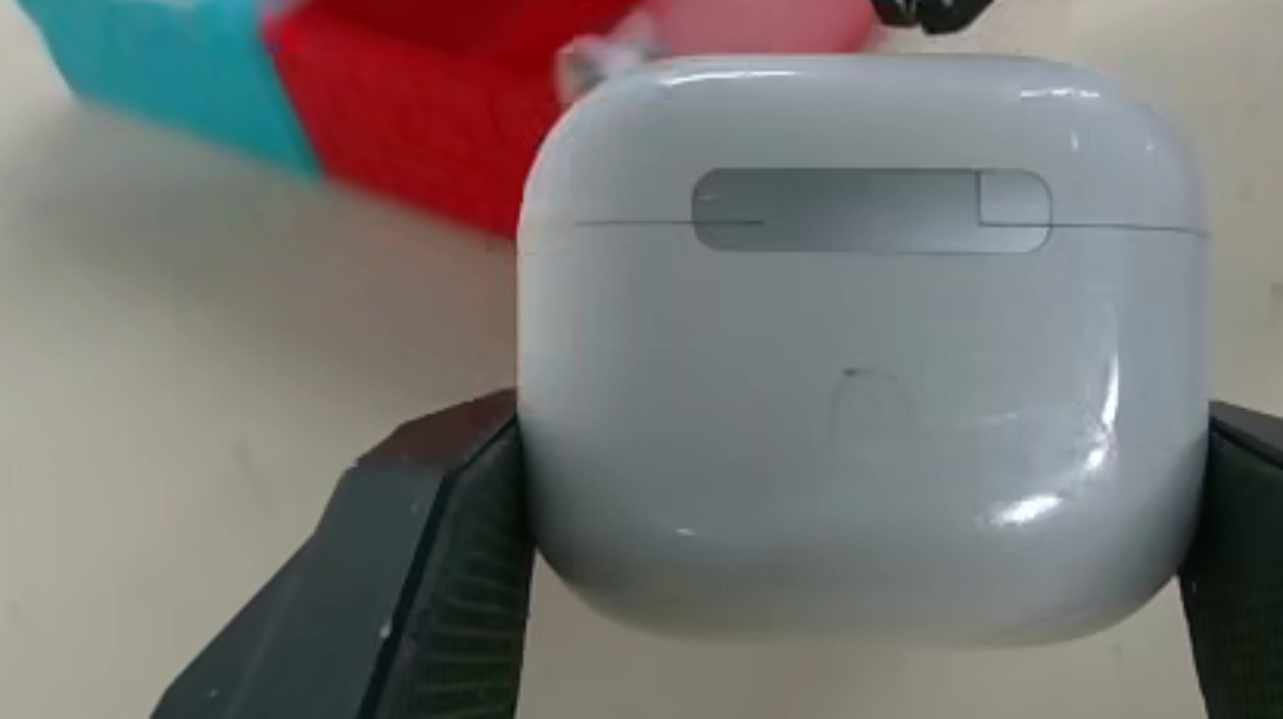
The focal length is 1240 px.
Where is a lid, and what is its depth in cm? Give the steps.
Location: (783, 147)
Opposite edges: (540, 154), (1188, 154)
Apparent size = 1188 - 540 = 648 px
Actual size ≈ 4.9 cm
Distance from the camera = focal length * actual size / apparent size = 1240 * 4.9 / 648 = 9.4 cm
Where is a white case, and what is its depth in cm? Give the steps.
Location: (857, 312)
Opposite edges: (521, 348), (1200, 348)
Apparent size = 1200 - 521 = 679 px
Actual size ≈ 5.1 cm
Distance from the camera = focal length * actual size / apparent size = 1240 * 5.1 / 679 = 9.3 cm
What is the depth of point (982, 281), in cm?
8.9
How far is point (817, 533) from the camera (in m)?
0.088
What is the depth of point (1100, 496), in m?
0.088
